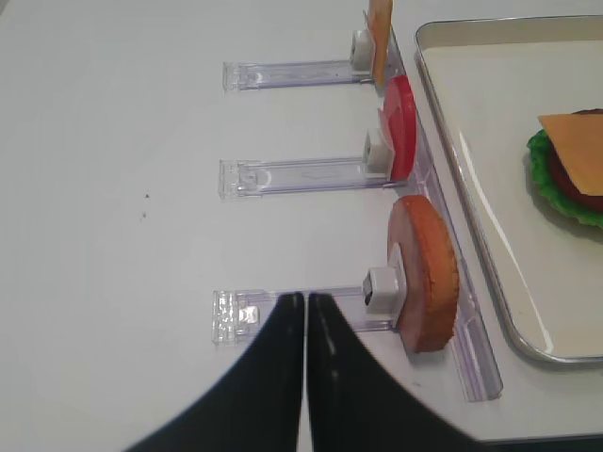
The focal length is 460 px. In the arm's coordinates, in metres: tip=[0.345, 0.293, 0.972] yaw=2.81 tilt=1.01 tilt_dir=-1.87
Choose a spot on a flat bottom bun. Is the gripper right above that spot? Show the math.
Flat bottom bun: pixel (426, 273)
Where the gripper would land: (320, 448)
Error right in the image: about 0.063 m
Error up in the image: about 0.070 m
Image right, in the arm's axes = (cos(yaw), sin(yaw)) = (cos(2.81), sin(2.81)) = (-0.946, 0.326)
Image up, in the arm's axes = (-sin(yaw), cos(yaw)) = (-0.326, -0.946)
Move = error right * image right + error up * image up = 0.063 * (-0.946, 0.326) + 0.070 * (-0.326, -0.946) = (-0.082, -0.046) m
Target = tip + move = (0.345, 0.293) + (-0.082, -0.046) = (0.263, 0.247) m
Distance to move = sqrt((-0.082)^2 + (-0.046)^2) = 0.094 m
Lined up (within 0.02 m)? 0.094 >= 0.02, so no
